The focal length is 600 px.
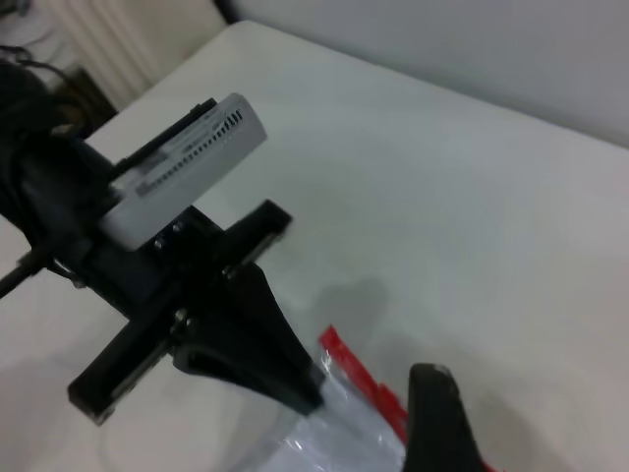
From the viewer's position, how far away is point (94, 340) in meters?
0.466

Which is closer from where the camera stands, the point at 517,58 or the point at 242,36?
the point at 517,58

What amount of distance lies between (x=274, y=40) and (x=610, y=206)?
1.367ft

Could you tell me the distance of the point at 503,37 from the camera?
0.431 meters

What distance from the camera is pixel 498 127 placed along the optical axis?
0.436 meters

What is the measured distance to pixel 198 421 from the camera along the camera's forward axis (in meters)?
0.373

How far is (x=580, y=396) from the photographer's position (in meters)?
0.294

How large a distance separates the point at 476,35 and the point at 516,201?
145 mm

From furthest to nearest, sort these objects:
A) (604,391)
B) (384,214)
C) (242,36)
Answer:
(242,36) > (384,214) > (604,391)

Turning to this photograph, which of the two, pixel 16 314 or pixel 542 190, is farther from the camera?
pixel 16 314

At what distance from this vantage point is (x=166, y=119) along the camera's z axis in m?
0.642

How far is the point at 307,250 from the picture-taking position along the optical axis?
430mm

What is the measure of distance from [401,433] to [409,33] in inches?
14.12

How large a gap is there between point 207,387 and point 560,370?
0.212 metres

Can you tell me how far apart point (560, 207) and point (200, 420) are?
257 millimetres

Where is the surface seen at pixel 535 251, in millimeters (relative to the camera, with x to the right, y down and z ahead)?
(133, 6, 354)

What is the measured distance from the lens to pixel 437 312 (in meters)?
0.354

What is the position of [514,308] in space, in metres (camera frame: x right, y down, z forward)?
(0.115, 0.038, 0.336)

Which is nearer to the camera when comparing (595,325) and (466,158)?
(595,325)

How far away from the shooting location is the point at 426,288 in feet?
1.202

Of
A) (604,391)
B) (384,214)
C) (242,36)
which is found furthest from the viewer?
(242,36)

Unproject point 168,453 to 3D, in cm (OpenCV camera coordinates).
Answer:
(-8.5, 13.0, 36.7)

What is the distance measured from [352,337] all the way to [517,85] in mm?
235
